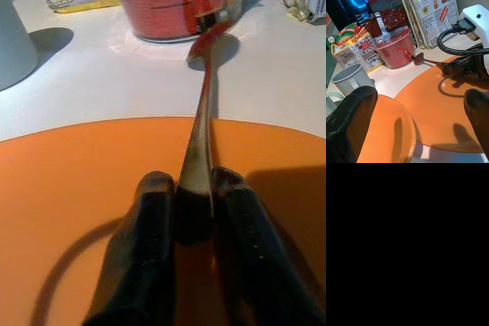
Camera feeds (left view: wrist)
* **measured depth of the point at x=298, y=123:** 13 cm
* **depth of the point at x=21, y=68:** 22 cm
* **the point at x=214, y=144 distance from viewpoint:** 11 cm
